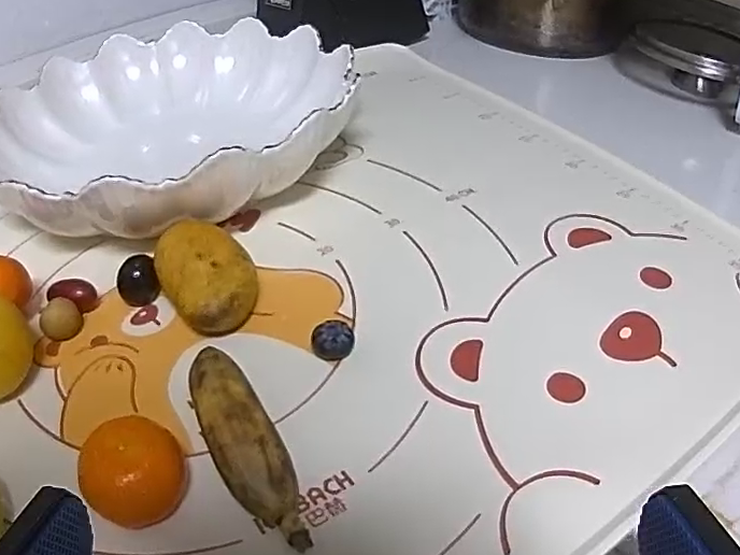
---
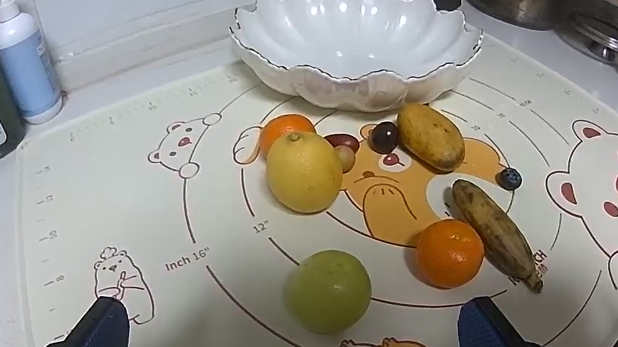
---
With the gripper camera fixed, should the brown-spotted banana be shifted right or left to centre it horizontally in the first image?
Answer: Right.
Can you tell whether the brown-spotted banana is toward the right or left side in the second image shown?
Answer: Right.
